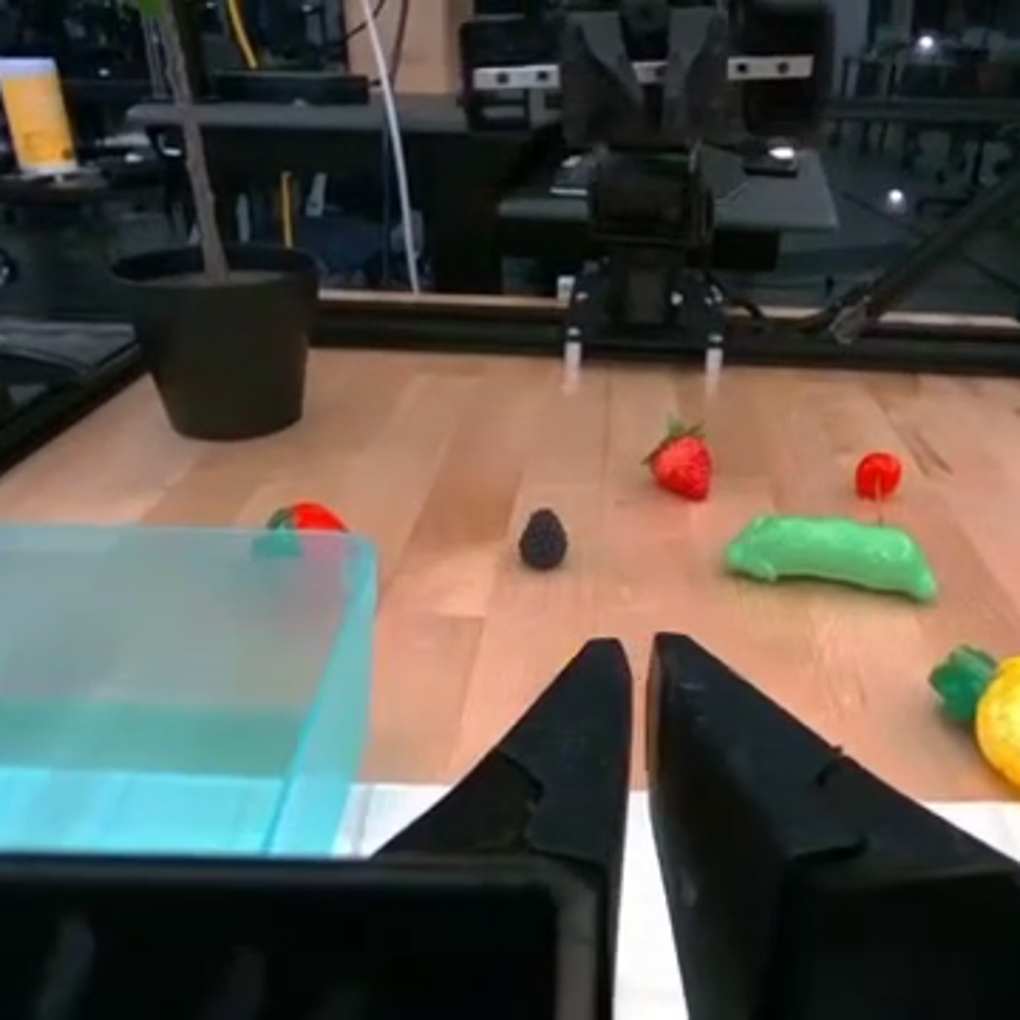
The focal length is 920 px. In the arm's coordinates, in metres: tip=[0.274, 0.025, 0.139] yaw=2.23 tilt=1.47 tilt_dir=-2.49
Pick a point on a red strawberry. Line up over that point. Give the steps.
Red strawberry: at (675, 463)
Where the gripper would land: below the picture
Gap right in the picture: about 0.059 m
Gap up in the picture: about 0.378 m
Picture right, in the arm's axes = (cos(yaw), sin(yaw)) = (cos(2.23), sin(2.23)) = (-0.612, 0.790)
Picture up, in the arm's axes = (-sin(yaw), cos(yaw)) = (-0.790, -0.612)
Move = gap right * picture right + gap up * picture up = 0.059 * (-0.612, 0.790) + 0.378 * (-0.790, -0.612) = (-0.335, -0.185) m
New position = tip + move = (0.274, 0.025) + (-0.335, -0.185) = (-0.061, -0.160) m
Distance to move = sqrt((-0.335)^2 + (-0.185)^2) = 0.383 m
Lined up before moving (within 0.02 m)? 0.383 >= 0.02, so no
